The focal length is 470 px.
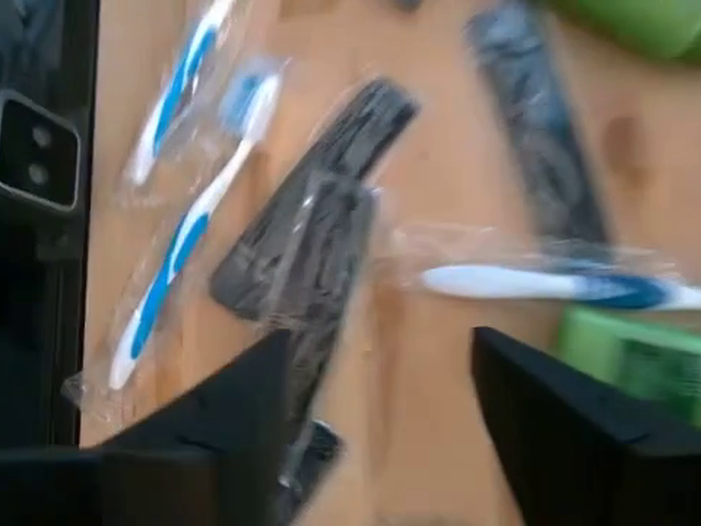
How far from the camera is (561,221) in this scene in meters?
0.19

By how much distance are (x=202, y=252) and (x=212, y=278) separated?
14mm

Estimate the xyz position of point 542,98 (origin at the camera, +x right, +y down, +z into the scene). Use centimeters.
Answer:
(8.3, -7.1, 20.4)

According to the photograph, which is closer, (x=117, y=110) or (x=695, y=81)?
(x=695, y=81)

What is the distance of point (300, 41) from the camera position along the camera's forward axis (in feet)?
0.76

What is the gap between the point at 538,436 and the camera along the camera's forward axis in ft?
0.25

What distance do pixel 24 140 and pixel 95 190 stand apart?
3.8cm

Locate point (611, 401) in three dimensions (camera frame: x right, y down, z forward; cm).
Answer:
(3.8, 2.0, 6.9)

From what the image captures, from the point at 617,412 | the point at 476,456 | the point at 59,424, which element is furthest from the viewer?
the point at 59,424

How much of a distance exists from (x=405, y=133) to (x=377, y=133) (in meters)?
0.01

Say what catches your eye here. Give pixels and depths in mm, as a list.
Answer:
- wrapped blue-and-white toothbrush (555, 285): 180 mm
- dark packet (305, 250): 204 mm

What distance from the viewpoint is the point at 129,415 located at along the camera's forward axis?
0.661 feet

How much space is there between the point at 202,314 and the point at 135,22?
0.532 ft

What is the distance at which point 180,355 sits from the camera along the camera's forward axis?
8.04 inches

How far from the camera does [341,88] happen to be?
0.22m

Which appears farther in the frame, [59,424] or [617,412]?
[59,424]

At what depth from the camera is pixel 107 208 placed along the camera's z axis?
0.732 feet

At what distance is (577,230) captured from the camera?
18.9cm
